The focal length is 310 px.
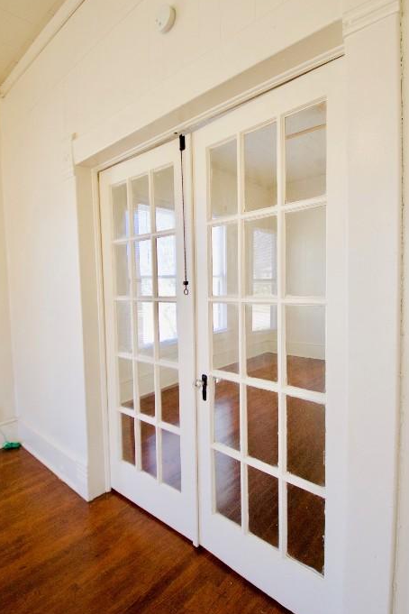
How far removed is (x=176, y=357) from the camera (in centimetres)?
176

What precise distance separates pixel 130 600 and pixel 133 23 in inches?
107

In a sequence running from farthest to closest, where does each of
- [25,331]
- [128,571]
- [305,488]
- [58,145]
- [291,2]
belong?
[25,331] > [58,145] > [128,571] > [305,488] > [291,2]

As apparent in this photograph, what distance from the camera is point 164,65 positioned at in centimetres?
143

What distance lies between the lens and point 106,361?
2163 mm

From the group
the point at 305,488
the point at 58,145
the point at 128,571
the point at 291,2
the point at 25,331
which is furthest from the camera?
the point at 25,331

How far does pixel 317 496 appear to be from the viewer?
1280 mm

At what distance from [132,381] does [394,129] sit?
1.81 meters

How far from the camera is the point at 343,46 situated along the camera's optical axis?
39.5 inches

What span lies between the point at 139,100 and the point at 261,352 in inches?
53.1

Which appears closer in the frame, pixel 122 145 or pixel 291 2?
pixel 291 2

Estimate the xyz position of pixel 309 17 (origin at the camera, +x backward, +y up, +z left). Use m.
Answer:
(-0.97, 0.91, -0.33)

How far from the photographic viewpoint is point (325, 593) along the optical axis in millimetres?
1209

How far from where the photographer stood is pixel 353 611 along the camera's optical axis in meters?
1.04

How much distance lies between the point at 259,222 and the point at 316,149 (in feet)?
1.12

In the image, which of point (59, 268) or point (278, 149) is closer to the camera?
point (278, 149)

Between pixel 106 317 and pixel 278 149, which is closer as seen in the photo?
pixel 278 149

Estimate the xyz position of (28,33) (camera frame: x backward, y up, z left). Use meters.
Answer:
(-2.14, 1.85, 1.19)

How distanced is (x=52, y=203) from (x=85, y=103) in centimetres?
70

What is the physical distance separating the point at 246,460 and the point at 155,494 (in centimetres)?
81

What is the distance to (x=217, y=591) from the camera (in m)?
1.44

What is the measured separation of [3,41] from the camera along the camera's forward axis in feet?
7.27

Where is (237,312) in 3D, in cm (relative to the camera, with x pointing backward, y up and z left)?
(-143, -2, -15)
